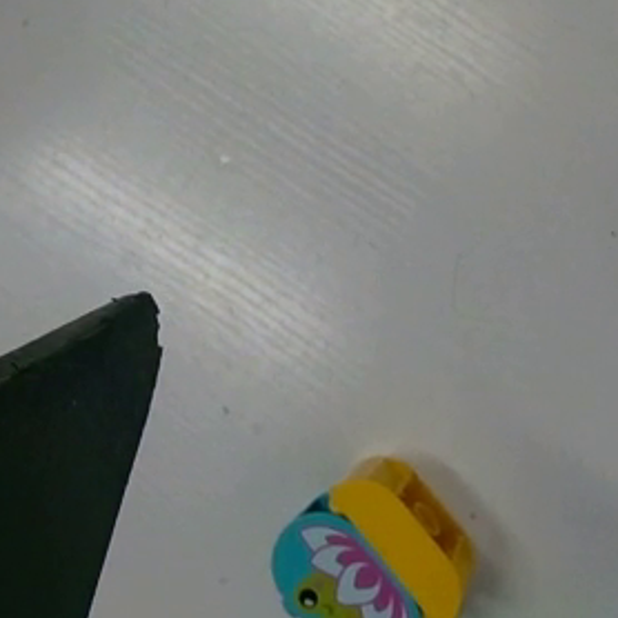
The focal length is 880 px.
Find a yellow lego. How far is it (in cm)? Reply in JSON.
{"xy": [381, 496], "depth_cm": 30.7}
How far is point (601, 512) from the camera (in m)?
0.323
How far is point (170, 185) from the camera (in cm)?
35.6
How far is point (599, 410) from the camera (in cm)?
32.3
